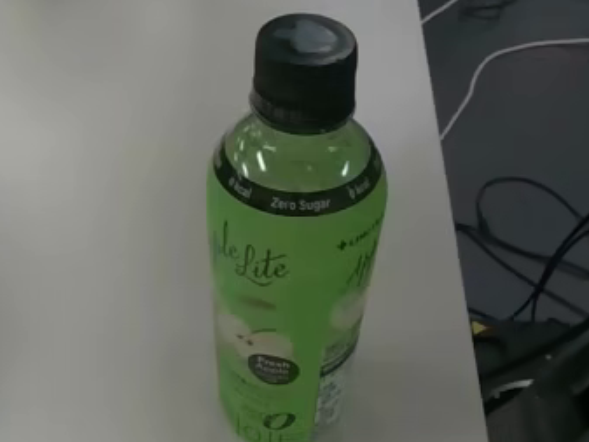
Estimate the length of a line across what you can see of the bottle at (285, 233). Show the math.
Real size ≈ 5.9 cm
Endpoints: (208, 233), (378, 233)
Size in the image = 378 − 208 = 170 px
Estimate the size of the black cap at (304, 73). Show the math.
Real size ≈ 3.5 cm
Endpoints: (301, 132), (309, 14)
Size in the image = √((309 − 301)² + (132 − 14)²) = 118 px
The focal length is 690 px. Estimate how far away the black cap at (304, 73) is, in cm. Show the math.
Distance from the camera = focal length × real size ÷ size in the image = 690 × 3.5 ÷ 118 = 20.5 cm
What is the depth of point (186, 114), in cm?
50.4
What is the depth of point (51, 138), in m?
0.48
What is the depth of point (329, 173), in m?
0.21
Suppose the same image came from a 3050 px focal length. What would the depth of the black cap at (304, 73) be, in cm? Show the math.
Distance from the camera = focal length × real size ÷ size in the image = 3050 × 3.5 ÷ 118 = 90.5 cm
